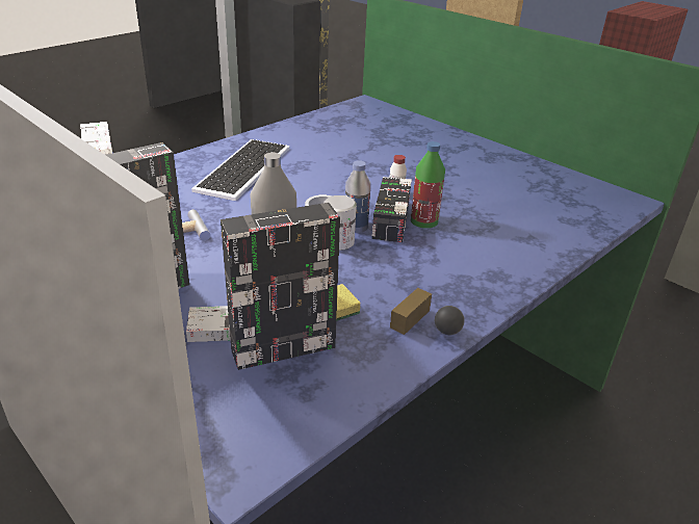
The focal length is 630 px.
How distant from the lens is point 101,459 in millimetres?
1075

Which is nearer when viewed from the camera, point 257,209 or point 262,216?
point 262,216

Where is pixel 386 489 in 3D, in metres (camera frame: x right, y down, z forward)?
(0.102, 0.628, 1.761)

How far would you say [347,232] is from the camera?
1.448 meters

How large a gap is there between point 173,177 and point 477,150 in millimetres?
1090

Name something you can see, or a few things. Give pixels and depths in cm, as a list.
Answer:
- ball [449,320]: 120.3 cm
- box [281,283]: 106.2 cm
- keyboard [238,171]: 176.1 cm
- block [410,311]: 122.3 cm

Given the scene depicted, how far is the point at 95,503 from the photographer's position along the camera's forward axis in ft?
4.224

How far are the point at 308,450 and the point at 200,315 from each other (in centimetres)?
36.9

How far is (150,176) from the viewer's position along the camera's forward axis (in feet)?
3.813

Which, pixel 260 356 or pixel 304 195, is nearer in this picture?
pixel 260 356

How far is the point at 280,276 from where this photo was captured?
1.053 m

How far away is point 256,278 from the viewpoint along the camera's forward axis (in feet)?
3.403

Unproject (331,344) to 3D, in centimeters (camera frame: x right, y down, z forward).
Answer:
(-3.4, 15.4, 118.4)

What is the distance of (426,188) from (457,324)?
0.425m

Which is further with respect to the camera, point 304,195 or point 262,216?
point 304,195

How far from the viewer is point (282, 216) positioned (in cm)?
102.8

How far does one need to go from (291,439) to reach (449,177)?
3.387 ft

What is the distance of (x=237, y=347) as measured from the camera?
1.102 meters
